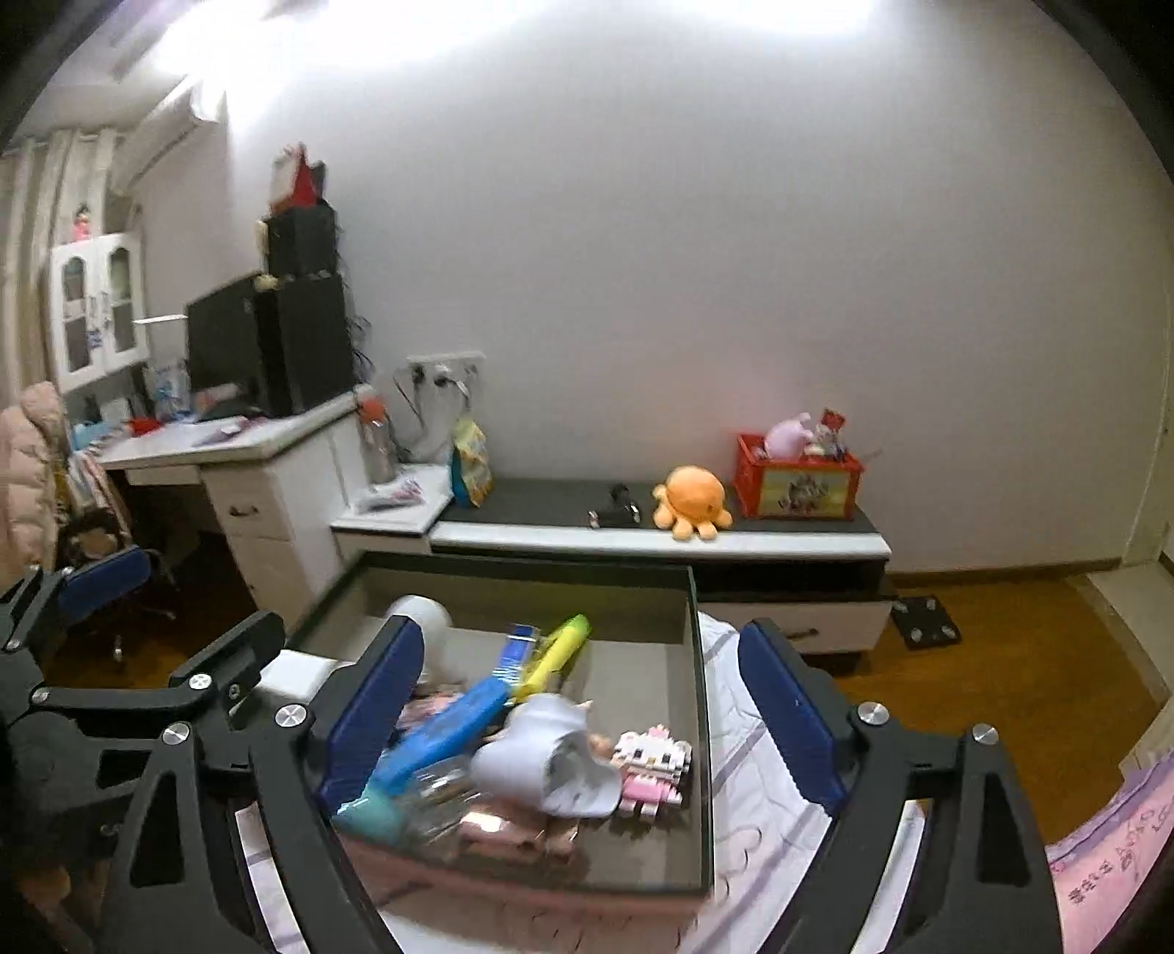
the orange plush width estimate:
6.1 inches.
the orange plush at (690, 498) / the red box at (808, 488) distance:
13.2 inches.
